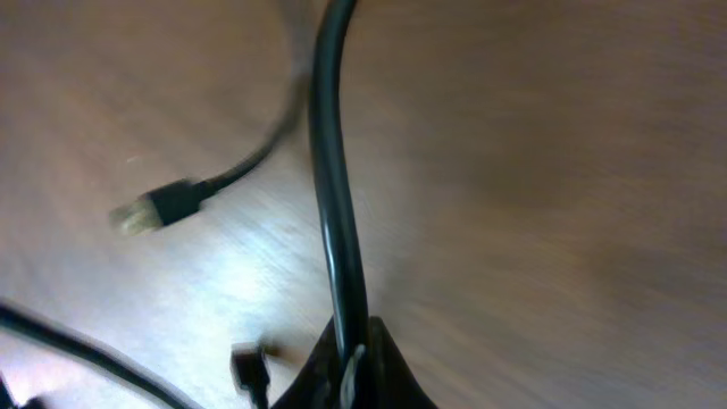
### Can you tell how far the point at (200, 382) is from the camera?
Options: 217 millimetres | 413 millimetres
217 millimetres

### What depth would a depth sensor at the camera report for the point at (84, 286)?
Options: 620 millimetres | 290 millimetres
290 millimetres

### The point at (175, 334) from the point at (610, 265), distance?
Options: 153 millimetres | 231 millimetres | 351 millimetres
231 millimetres

### Quick check: how far is the point at (601, 362) from the point at (28, 150)?
Options: 672 millimetres | 1568 millimetres | 1027 millimetres | 440 millimetres
440 millimetres

### What's the straight distance from the point at (84, 286) over to the point at (546, 352)?
Options: 152 millimetres | 328 millimetres
328 millimetres

### What's the range from the camera to the point at (601, 362)?
Options: 216 millimetres | 108 millimetres | 54 millimetres
108 millimetres

### Can you see whether the point at (175, 334) or the point at (546, 352) is farther from the camera?
Options: the point at (546, 352) | the point at (175, 334)
the point at (175, 334)

### Identify whichever of the point at (610, 265) and the point at (28, 150) lies farther from the camera.
Options: the point at (28, 150) | the point at (610, 265)
the point at (28, 150)

